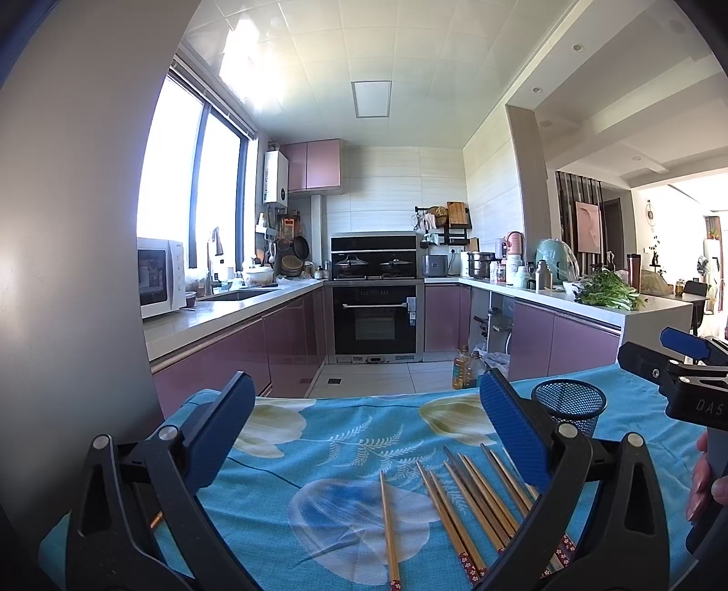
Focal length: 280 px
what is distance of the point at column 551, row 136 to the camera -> approx. 216 centimetres
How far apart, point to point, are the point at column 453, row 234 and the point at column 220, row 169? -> approx. 239 centimetres
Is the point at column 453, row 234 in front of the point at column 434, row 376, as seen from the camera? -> no
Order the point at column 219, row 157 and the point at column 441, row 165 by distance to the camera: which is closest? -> the point at column 219, row 157
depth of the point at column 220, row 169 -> approx. 187 centimetres
